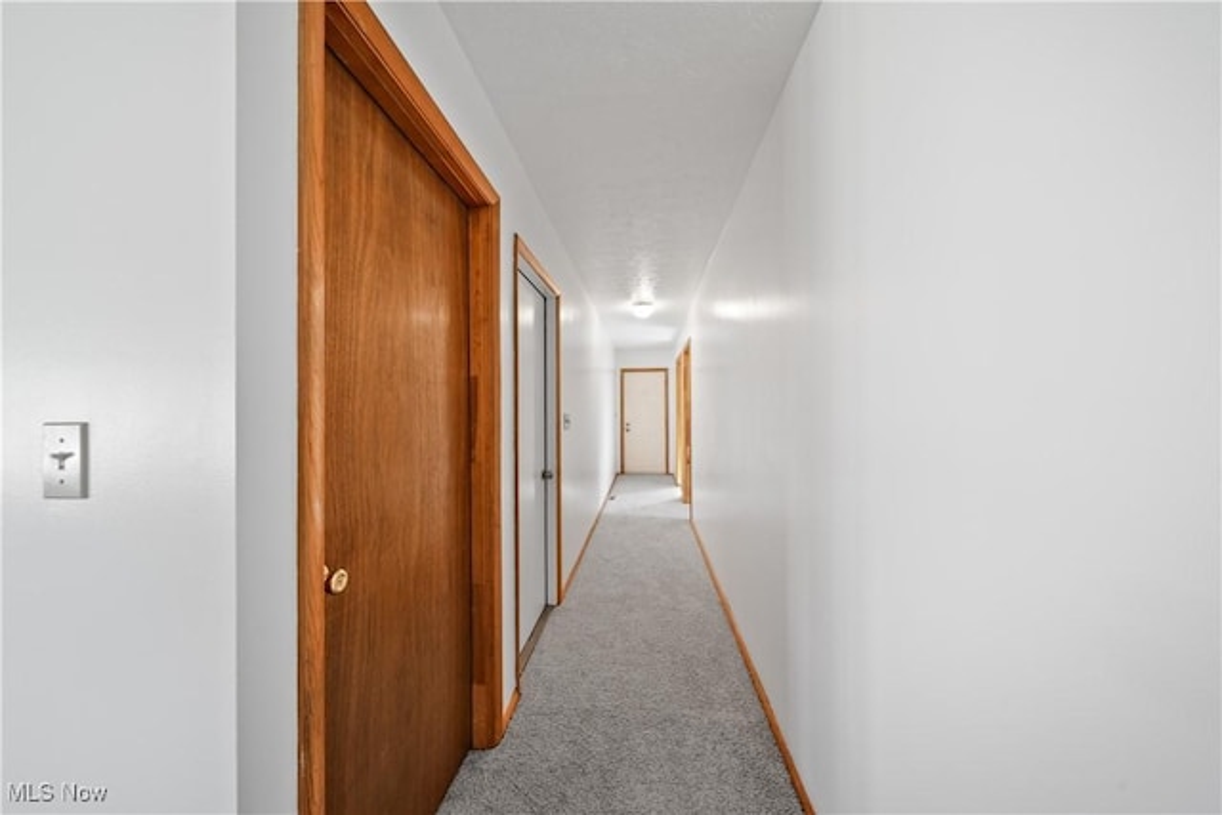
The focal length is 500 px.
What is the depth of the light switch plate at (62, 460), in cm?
78.9
